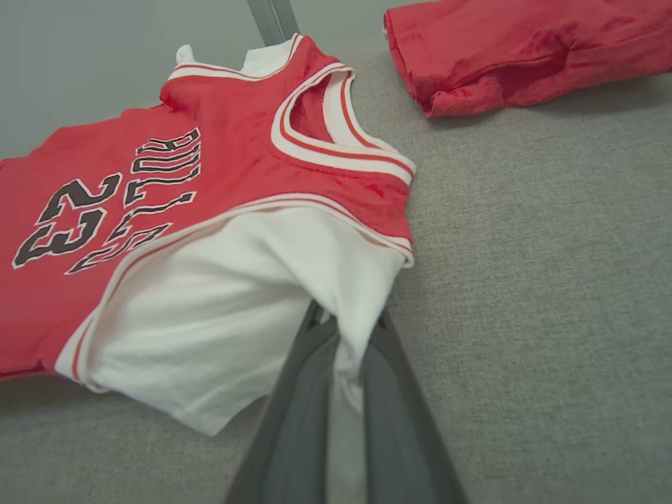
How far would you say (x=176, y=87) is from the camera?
28.7 centimetres

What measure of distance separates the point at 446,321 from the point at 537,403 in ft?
0.14

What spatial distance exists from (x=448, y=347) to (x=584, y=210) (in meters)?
0.09

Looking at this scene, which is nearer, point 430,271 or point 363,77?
point 430,271

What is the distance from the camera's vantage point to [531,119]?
0.20 metres

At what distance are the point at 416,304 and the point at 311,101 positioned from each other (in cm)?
16.8

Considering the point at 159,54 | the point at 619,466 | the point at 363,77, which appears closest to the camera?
the point at 619,466

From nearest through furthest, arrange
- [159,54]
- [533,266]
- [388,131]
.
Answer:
[533,266] < [388,131] < [159,54]

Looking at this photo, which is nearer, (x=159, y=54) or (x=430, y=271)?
(x=430, y=271)

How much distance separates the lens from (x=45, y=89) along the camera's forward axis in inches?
24.84

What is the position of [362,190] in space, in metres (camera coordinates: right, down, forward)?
(0.013, -0.032, 0.179)

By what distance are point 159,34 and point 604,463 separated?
0.74 meters

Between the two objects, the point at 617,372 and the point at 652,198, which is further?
the point at 652,198

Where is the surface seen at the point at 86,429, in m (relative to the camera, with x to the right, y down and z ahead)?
(-0.119, 0.085, 0.159)

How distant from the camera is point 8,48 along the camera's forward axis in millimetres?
567

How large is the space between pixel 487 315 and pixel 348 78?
21.2 centimetres

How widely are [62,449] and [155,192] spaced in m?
0.15

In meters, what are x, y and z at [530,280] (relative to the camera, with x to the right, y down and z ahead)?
(0.081, 0.012, 0.145)

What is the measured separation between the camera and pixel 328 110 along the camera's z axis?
9.29 inches

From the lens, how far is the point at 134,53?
0.59m

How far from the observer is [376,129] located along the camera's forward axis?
22.6 cm

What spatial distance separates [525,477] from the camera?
112 millimetres

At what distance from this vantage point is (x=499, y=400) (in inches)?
4.94
